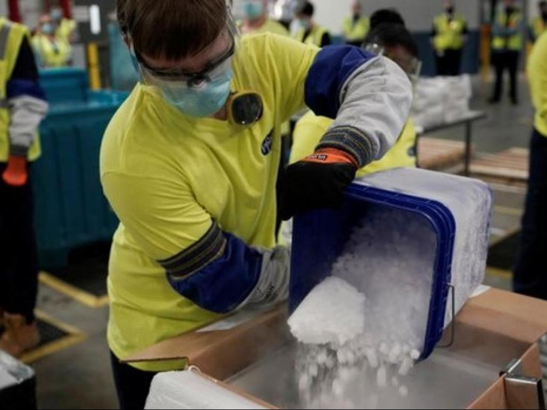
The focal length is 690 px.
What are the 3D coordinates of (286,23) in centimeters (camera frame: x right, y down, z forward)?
(12, -169, 641)

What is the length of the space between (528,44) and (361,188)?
13337mm

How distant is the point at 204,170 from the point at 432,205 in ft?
1.34

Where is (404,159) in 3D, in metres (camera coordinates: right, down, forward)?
(0.36, -0.13, 1.91)

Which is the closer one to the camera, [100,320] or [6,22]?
[6,22]

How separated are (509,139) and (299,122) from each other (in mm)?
6156

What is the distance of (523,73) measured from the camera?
14.4 meters

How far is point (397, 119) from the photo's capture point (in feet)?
3.63

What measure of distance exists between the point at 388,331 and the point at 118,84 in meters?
2.43

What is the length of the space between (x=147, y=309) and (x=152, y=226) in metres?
0.24

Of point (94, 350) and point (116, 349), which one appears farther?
point (94, 350)

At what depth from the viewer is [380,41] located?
215cm

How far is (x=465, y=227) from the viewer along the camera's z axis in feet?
3.20

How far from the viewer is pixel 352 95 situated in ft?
3.65

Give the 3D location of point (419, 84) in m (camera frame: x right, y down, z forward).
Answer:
(1.09, -0.89, 5.11)

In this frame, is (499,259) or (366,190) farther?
(499,259)

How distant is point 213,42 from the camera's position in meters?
1.05

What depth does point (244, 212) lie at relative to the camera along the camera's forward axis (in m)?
1.25

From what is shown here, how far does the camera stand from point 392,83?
1140mm

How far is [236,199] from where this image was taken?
1.23 m

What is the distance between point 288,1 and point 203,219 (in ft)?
24.0

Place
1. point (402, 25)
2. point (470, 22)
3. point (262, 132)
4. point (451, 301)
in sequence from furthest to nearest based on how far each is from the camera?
point (470, 22) > point (402, 25) > point (262, 132) > point (451, 301)

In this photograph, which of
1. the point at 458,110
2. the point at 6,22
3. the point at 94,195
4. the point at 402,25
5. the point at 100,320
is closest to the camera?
the point at 402,25
